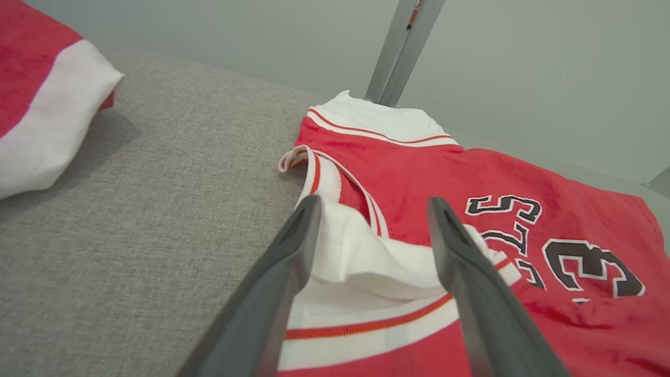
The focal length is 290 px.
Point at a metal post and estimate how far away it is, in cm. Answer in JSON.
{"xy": [406, 40], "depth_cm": 55.8}
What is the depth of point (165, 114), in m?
0.204
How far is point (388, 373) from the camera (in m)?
0.121
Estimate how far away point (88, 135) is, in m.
0.170
